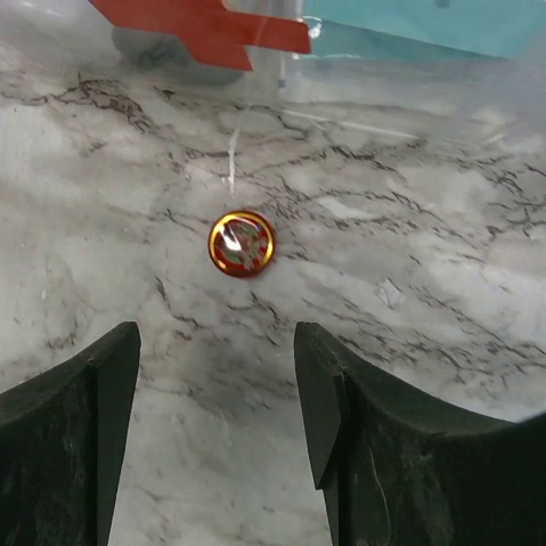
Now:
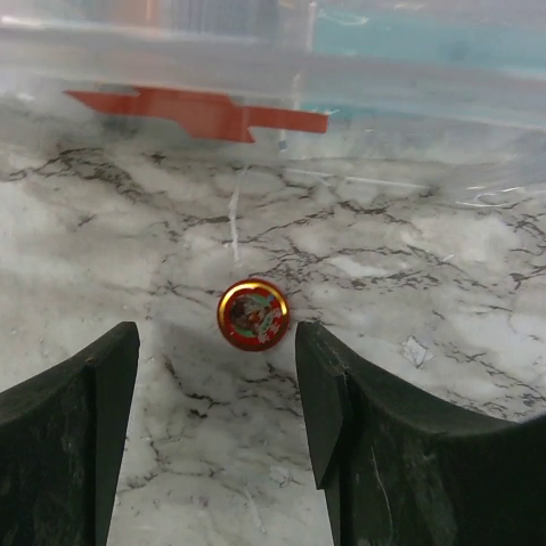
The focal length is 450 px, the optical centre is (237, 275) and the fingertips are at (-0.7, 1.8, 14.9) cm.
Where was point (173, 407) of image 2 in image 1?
[161, 327]
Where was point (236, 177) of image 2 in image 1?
[238, 116]
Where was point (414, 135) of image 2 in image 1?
[405, 84]
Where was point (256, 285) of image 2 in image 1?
[246, 216]
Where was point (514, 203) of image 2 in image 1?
[496, 159]
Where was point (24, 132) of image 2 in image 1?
[49, 57]
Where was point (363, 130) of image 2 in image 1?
[357, 76]
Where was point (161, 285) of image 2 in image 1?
[160, 212]
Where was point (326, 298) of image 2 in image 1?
[311, 235]
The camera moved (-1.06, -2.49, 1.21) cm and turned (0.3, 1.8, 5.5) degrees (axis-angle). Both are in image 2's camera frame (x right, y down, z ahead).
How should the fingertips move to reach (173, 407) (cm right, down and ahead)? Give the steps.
Same point in image 1: (161, 327)
Lens distortion: small
Without the rotation = (161, 327) rotated by (-0.3, -1.8, -5.5) degrees = (152, 337)
Disparity in y = 337 − 407 = -70 px
Pixels from centre = 337 − 275 = 62 px
Depth = (focal length × move down − pixels from centre × move ahead) ÷ disparity = (450 × (-2.49) − 62 × 1.21) ÷ (-70) = (-1120.5 − 75.02) ÷ (-70) = -1195.52 ÷ (-70) = 17.1 cm
Right of the camera = (x − centre x) × depth ÷ focal length = (173 − 237) × 17.1 ÷ 450 = -2.4 cm
Down from the camera = (y − centre y) × depth ÷ focal length = (407 − 275) × 17.1 ÷ 450 = 5.0 cm
From the fingertips = (right, down, depth) − fingertips = (-2.4, 5.0, 17.1) − (-0.7, 1.8, 14.9) = (-1.7, 3.2, 2.2) cm
If I closed now, would that point be between the fingertips? no
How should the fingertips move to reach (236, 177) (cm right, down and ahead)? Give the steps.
Same point in image 1: (238, 116)
Lens distortion: small
Without the rotation = (238, 116) rotated by (-0.3, -1.8, -5.5) degrees = (209, 120)
Disparity in y = 120 − 177 = -57 px
Pixels from centre = 120 − 275 = -155 px
Depth = (focal length × move down − pixels from centre × move ahead) ÷ disparity = (450 × (-2.49) − (-155) × 1.21) ÷ (-57) = (-1120.5 − (-187.55)) ÷ (-57) = -932.95 ÷ (-57) = 16.4 cm
Right of the camera = (x − centre x) × depth ÷ focal length = (236 − 237) × 16.4 ÷ 450 = 0.0 cm
Down from the camera = (y − centre y) × depth ÷ focal length = (177 − 275) × 16.4 ÷ 450 = -3.6 cm
From the fingertips = (right, down, depth) − fingertips = (0.0, -3.6, 16.4) − (-0.7, 1.8, 14.9) = (0.7, -5.4, 1.5) cm
If I closed now, would that point be between the fingertips? no
